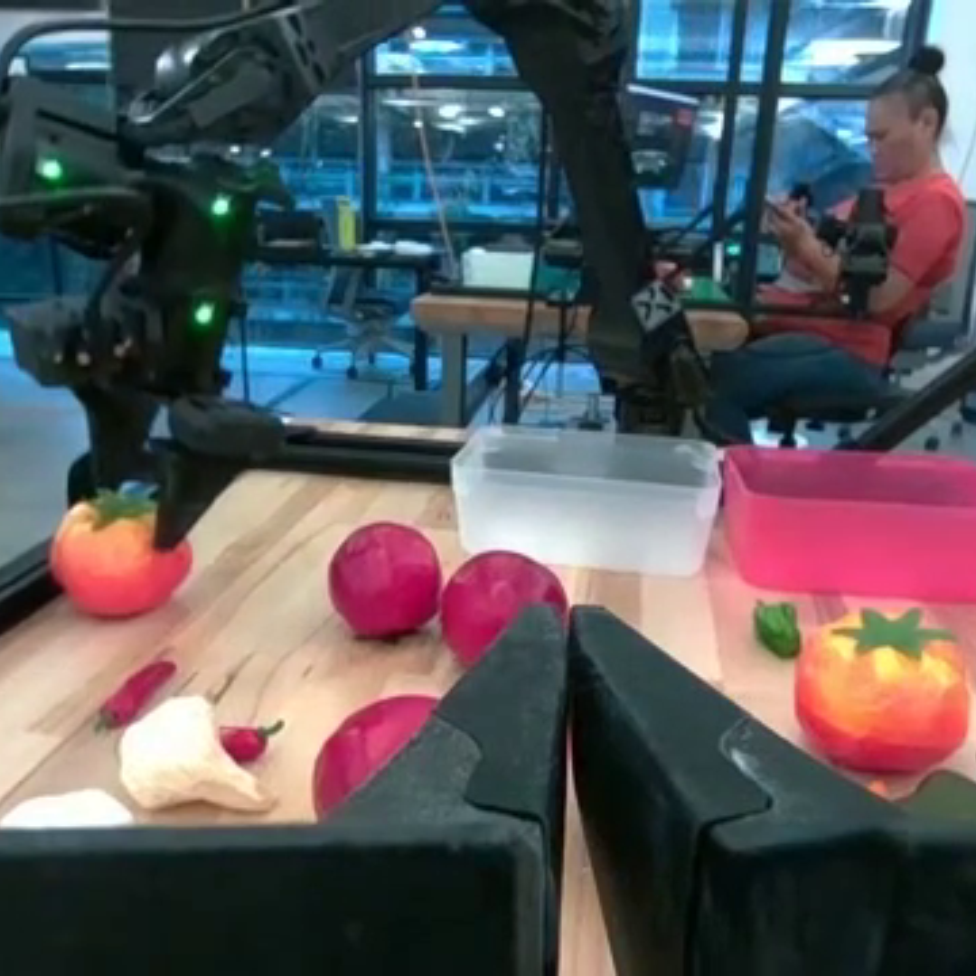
What vertical jog, in the tool frame, puts the fingertips in line with the pepper at [164, 668]?
Answer:
18.3 cm down
Move the end effector until it points at the garlic at [177, 763] — how far in each direction, sideways and vertical?
Answer:
13.4 cm left; 16.5 cm down
Project the fingertip-to-garlic at [177, 763] vector onto the approach axis: how long is it?
Answer:
about 19.7 cm
distance left right from fingers to the red tomato at [123, 578]?
Answer:
21.6 cm left
How far does the arm still need to advance before the fingertips are even with the pepper at [164, 668]?
Answer:
about 30.0 cm
How far is the red tomato at [123, 578] beyond where the jaws currently end, along the gripper axis?
Answer:
about 35.4 cm
Left or right of the gripper: the pepper at [164, 668]?
Answer:
left
